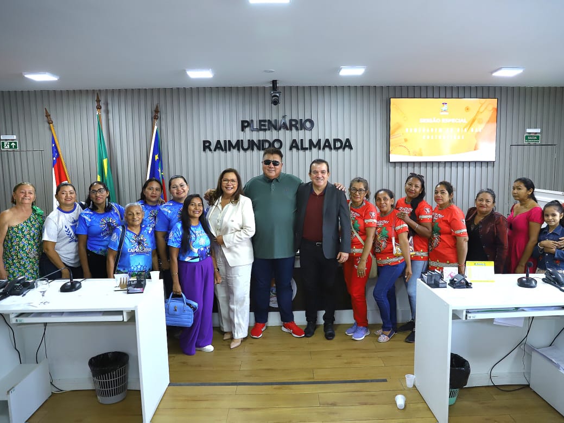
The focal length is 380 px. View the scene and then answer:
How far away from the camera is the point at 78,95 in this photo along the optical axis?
5.77m

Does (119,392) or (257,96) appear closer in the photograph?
(119,392)

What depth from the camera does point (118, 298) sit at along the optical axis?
7.82ft

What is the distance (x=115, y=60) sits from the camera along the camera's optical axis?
4.17 meters

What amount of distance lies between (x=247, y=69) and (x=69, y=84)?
2.59m

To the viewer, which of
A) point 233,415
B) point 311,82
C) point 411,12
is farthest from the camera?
point 311,82

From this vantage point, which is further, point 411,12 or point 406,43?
point 406,43

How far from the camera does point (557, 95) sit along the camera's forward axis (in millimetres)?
5784

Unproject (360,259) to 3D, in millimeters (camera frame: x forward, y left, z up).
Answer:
(3346, -703, -434)

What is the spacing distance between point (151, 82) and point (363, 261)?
12.7 feet

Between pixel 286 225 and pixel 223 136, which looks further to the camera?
pixel 223 136

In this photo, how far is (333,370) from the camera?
2977 mm

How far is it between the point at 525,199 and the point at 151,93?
512 centimetres

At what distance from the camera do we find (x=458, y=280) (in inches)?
96.3

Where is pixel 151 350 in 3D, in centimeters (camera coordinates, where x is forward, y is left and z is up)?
(248, 84, -90)

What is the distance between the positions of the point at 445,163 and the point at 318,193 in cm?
343

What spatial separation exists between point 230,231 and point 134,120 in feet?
11.4

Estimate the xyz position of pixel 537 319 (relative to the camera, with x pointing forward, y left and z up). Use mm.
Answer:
(2646, -1842, -780)

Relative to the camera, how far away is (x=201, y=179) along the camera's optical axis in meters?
5.90

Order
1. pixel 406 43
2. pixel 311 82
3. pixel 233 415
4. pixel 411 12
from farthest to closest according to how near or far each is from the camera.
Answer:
pixel 311 82 > pixel 406 43 > pixel 411 12 > pixel 233 415

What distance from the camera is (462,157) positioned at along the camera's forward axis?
19.1ft

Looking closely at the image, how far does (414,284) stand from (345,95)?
11.1 ft

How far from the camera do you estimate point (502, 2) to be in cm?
271
